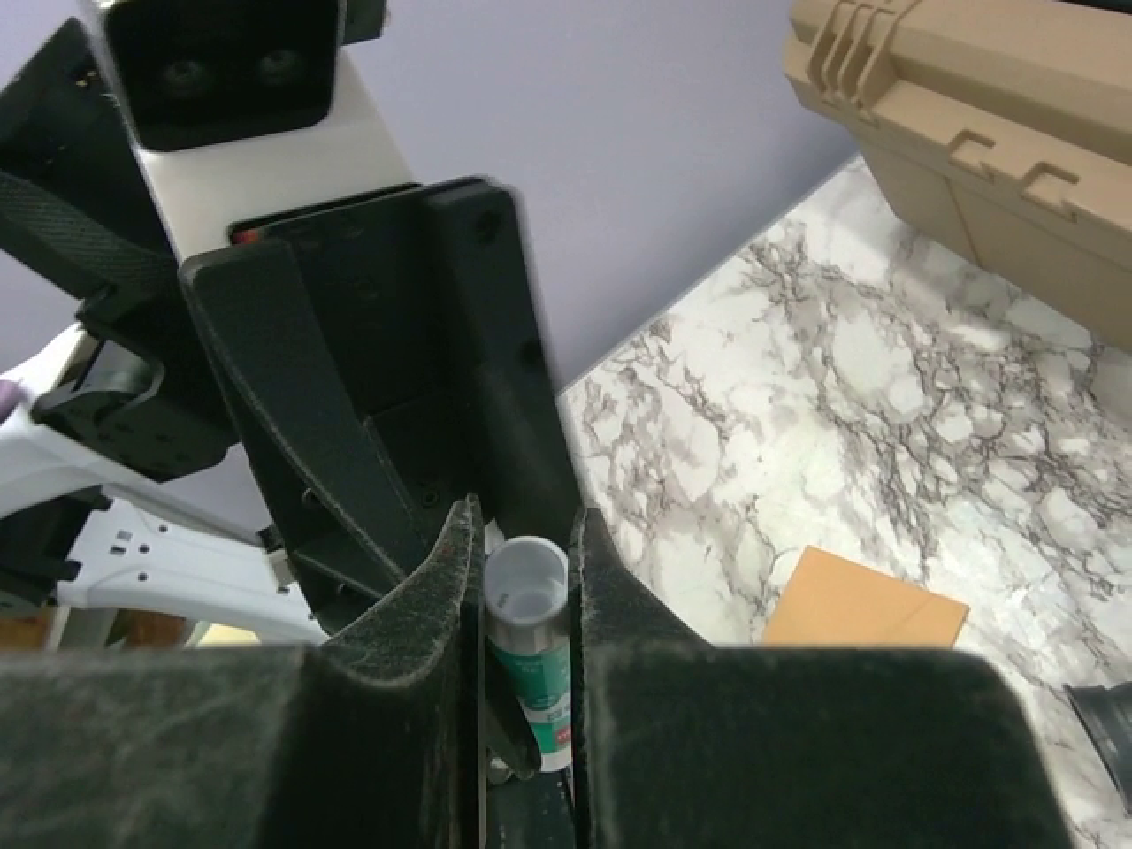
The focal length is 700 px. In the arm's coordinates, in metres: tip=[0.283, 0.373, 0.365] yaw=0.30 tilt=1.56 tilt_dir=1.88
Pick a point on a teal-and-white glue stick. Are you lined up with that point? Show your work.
Teal-and-white glue stick: pixel (524, 575)
Where the gripper would land if lowered vertically: (951, 798)
Offset right in the picture ≈ 0.004 m
Offset up in the picture ≈ -0.019 m, after correcting for the viewing angle (in raw pixels, the point is above the landing spot)
Picture right, in the arm's axes = (cos(yaw), sin(yaw)) = (cos(0.30), sin(0.30)) = (0.955, 0.296)
Picture up, in the arm's axes = (-sin(yaw), cos(yaw)) = (-0.296, 0.955)
Move = offset right × picture right + offset up × picture up = 0.004 × (0.955, 0.296) + (-0.019) × (-0.296, 0.955) = (0.009, -0.017) m
Target = tip + move = (0.283, 0.373) + (0.009, -0.017) = (0.292, 0.356) m
Distance to move = √(0.009² + (-0.017)²) = 0.019 m
Lined up (within 0.02 m)? 0.019 < 0.02, so yes
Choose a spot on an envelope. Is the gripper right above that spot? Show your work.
Envelope: pixel (839, 602)
Where the gripper would land if lowered vertically: (951, 798)
Offset right in the picture ≈ -0.030 m
Offset up in the picture ≈ 0.120 m
Picture right, in the arm's axes = (cos(yaw), sin(yaw)) = (cos(0.30), sin(0.30)) = (0.955, 0.296)
Picture up, in the arm's axes = (-sin(yaw), cos(yaw)) = (-0.296, 0.955)
Move = offset right × picture right + offset up × picture up = -0.030 × (0.955, 0.296) + 0.120 × (-0.296, 0.955) = (-0.064, 0.106) m
Target = tip + move = (0.283, 0.373) + (-0.064, 0.106) = (0.219, 0.479) m
Distance to move = √((-0.064)² + 0.106²) = 0.124 m
Lined up (within 0.02 m)? 0.124 ≥ 0.02, so no
